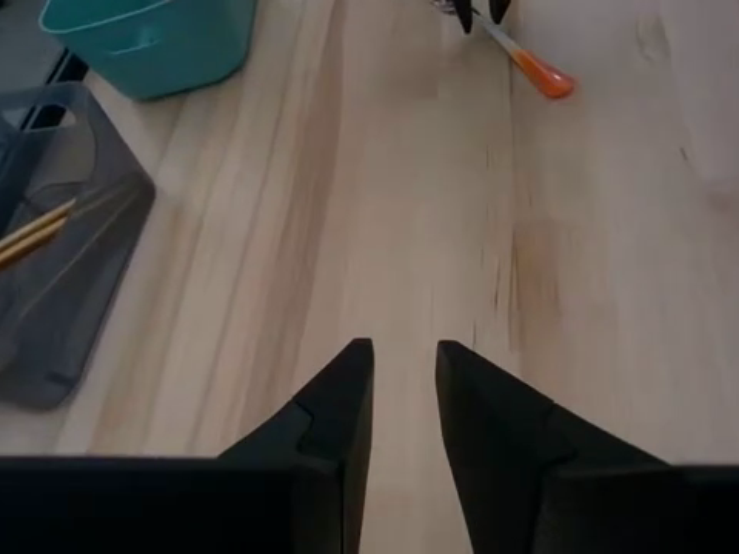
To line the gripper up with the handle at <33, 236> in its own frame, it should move 9.0in to the left and 1.0in down.
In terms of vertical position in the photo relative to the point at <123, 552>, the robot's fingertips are further up.
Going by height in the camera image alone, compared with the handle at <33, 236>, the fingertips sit lower.
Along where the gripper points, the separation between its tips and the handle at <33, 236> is 8.5in.
